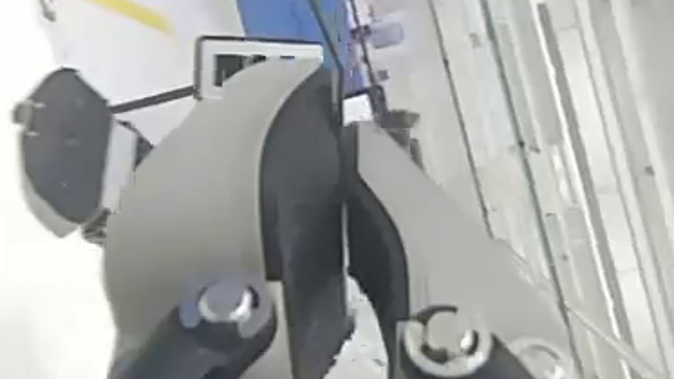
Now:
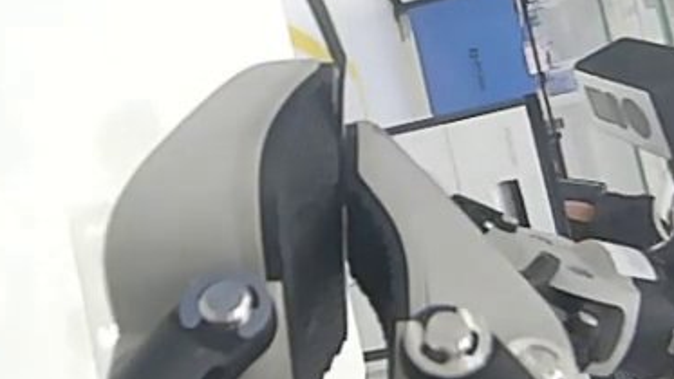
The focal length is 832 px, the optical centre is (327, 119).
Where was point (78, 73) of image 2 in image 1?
out of view
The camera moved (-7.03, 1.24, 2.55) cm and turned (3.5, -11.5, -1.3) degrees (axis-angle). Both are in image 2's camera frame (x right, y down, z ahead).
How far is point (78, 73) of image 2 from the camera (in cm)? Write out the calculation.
Match in image 1: out of view, so can't triangulate
Estimated depth ~ 39.8 cm
